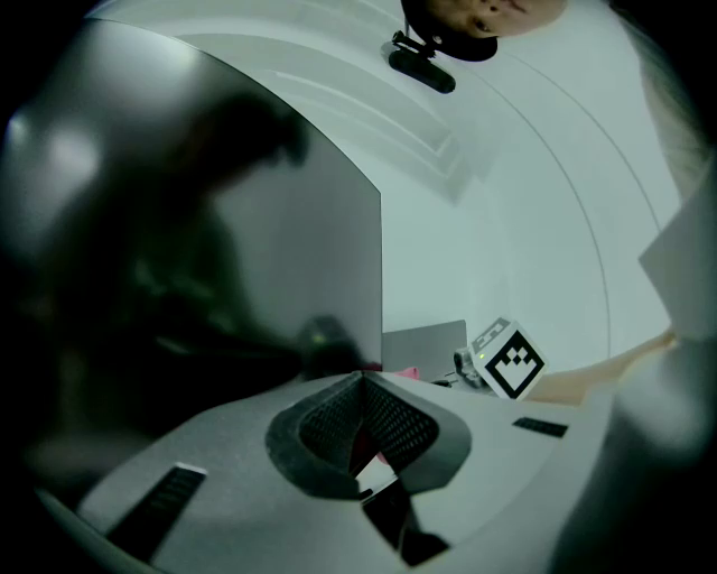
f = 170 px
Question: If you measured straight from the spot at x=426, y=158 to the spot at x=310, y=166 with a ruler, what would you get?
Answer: Straight line: 79.9 centimetres.

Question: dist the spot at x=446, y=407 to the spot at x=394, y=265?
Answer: Best guess: 38.7 centimetres.

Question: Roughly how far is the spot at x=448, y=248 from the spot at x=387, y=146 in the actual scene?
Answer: 44.4 centimetres

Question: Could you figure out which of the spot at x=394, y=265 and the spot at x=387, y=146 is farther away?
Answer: My answer is the spot at x=387, y=146.

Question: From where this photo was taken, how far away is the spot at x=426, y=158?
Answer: It's 63.9 centimetres away.

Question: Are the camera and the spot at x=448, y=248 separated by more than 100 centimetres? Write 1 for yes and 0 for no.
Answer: 0

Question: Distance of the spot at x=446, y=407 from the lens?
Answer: I'd estimate 6.1 centimetres.

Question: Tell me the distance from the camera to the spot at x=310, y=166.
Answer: It's roughly 11.7 centimetres from the lens.

